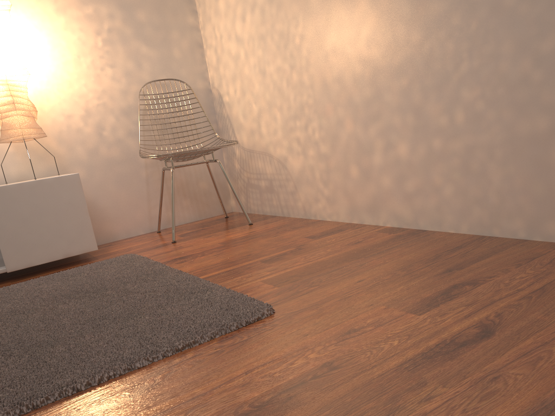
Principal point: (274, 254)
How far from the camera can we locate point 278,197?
2824 mm

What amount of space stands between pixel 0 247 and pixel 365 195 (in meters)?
1.69

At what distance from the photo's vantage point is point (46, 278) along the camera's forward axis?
210 cm

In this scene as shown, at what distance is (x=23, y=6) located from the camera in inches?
98.7

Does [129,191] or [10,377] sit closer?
[10,377]

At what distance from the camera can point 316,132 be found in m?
2.38

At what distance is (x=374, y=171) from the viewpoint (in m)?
2.13

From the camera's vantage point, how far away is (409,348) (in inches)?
39.7

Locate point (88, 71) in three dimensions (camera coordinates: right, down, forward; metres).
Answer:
(-1.05, -1.04, 2.72)

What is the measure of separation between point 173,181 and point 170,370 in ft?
5.49

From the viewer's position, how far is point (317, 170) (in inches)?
96.7

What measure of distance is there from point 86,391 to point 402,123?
153 cm

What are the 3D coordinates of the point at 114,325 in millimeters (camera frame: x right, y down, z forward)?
(-458, 205, 1370)

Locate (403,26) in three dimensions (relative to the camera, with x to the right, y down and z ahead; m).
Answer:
(0.49, -0.86, 1.81)

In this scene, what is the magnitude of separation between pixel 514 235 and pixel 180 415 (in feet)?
4.32

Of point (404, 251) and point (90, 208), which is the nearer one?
point (404, 251)

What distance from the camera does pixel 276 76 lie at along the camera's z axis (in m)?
2.54

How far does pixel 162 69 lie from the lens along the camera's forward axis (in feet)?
9.68

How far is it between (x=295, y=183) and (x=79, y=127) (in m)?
1.28

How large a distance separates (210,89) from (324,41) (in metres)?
1.17

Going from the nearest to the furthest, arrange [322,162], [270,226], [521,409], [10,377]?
[521,409] < [10,377] < [322,162] < [270,226]

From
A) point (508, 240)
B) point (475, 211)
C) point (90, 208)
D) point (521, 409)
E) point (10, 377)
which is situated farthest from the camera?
point (90, 208)

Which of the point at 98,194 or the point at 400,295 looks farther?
the point at 98,194
